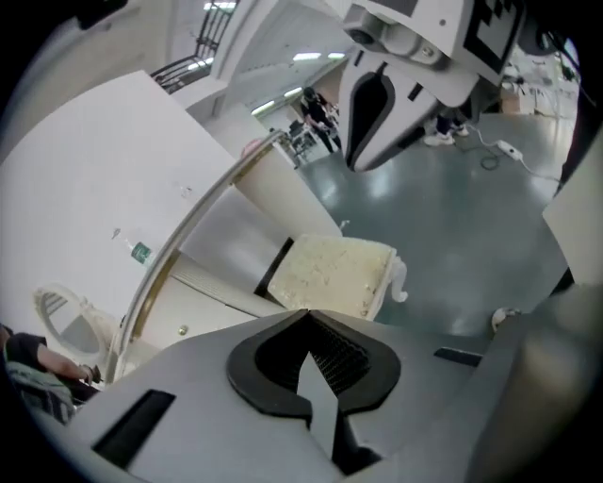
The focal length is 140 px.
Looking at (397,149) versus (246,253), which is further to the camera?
(246,253)

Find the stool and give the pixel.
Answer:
(330,274)

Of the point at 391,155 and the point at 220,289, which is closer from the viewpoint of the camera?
the point at 391,155

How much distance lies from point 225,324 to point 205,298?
123 millimetres

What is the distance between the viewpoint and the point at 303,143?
421.3cm

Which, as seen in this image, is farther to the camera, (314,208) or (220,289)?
(314,208)

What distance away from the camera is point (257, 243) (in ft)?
3.57

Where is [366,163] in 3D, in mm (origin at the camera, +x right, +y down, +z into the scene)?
(56, -72, 116)

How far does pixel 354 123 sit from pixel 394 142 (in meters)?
0.06

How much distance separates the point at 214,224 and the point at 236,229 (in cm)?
16.3

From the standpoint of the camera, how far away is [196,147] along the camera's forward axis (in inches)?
28.12

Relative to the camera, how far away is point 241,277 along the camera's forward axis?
40.29 inches

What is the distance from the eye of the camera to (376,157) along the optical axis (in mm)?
103

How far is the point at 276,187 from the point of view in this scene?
634 millimetres

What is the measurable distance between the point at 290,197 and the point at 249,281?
755 millimetres

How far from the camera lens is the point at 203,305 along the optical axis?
1.357 feet

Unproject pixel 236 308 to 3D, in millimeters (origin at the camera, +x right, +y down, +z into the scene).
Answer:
(-276, 271, 517)

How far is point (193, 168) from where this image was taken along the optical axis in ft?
2.39
